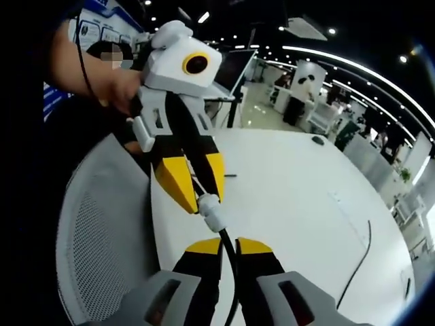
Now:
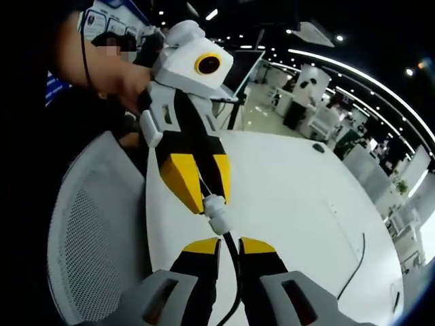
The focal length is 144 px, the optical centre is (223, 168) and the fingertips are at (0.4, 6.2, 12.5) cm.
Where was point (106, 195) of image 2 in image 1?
[113, 195]
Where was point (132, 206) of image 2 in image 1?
[139, 206]
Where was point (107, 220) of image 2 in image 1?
[113, 222]
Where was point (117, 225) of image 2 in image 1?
[125, 225]
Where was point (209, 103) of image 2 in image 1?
[201, 102]
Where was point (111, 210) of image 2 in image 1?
[119, 210]
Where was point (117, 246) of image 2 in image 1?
[125, 246]
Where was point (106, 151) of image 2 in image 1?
[109, 155]
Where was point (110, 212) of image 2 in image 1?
[118, 212]
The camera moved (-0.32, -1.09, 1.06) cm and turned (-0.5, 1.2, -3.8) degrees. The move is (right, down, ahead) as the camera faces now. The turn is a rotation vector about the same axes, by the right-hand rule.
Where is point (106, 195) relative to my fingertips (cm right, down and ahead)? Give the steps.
Same point in image 1: (113, 195)
Lens distortion: too large to triangulate
Depth ≈ 19.0 cm
Right of the camera ≈ -21.0 cm
Down from the camera ≈ 4.7 cm
Offset = (right, down, depth) − fingertips = (-21.0, 4.7, 19.0) − (0.4, 6.2, 12.5) = (-21.4, -1.5, 6.5) cm
Would closing now pinch that exact spot? no
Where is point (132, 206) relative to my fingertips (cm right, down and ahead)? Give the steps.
Same point in image 1: (139, 206)
Lens distortion: too large to triangulate
Depth ≈ 25.8 cm
Right of the camera ≈ -19.6 cm
Down from the camera ≈ 8.0 cm
Offset = (right, down, depth) − fingertips = (-19.6, 8.0, 25.8) − (0.4, 6.2, 12.5) = (-20.0, 1.8, 13.3) cm
Would closing now pinch that exact spot? no
